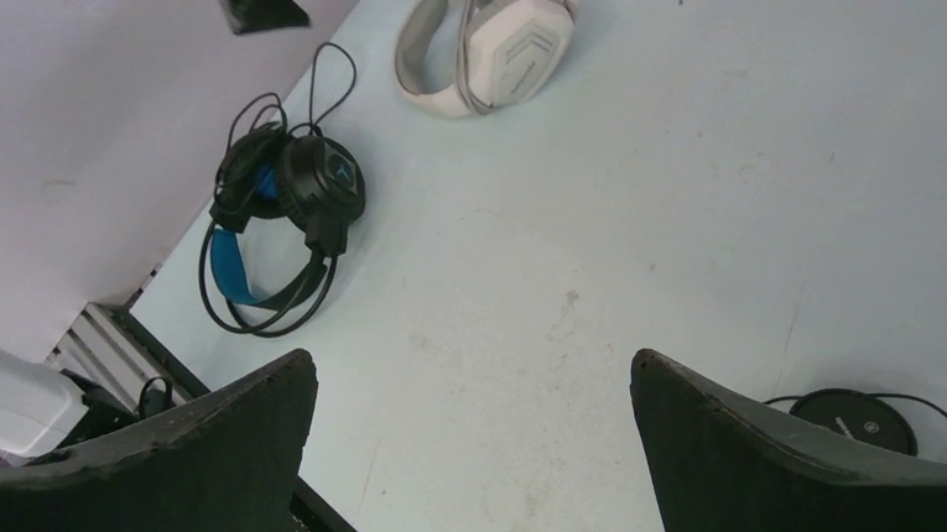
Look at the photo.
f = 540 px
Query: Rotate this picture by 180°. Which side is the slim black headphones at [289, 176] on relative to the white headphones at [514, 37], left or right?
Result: Right.
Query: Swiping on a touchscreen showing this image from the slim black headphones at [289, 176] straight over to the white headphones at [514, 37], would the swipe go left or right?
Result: Right.
